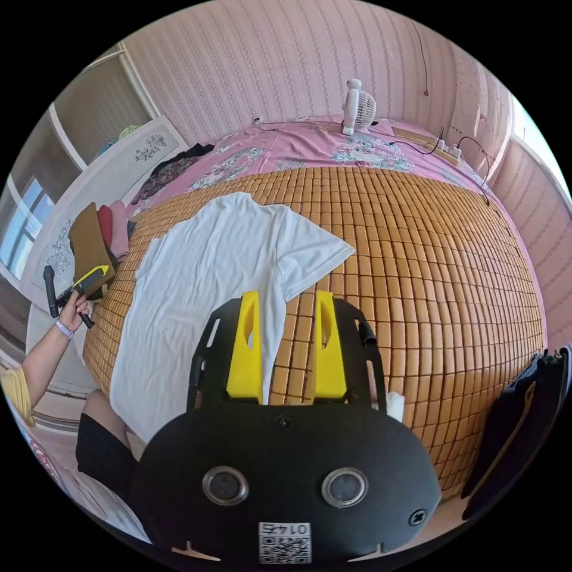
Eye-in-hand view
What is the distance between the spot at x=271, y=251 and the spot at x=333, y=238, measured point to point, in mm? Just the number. 130
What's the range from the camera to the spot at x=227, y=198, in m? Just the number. 0.445
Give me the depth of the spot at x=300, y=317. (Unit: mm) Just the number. 273
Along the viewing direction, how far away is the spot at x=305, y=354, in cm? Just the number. 24.5
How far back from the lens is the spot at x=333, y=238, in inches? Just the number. 12.8
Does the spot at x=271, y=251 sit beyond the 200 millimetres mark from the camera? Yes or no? Yes
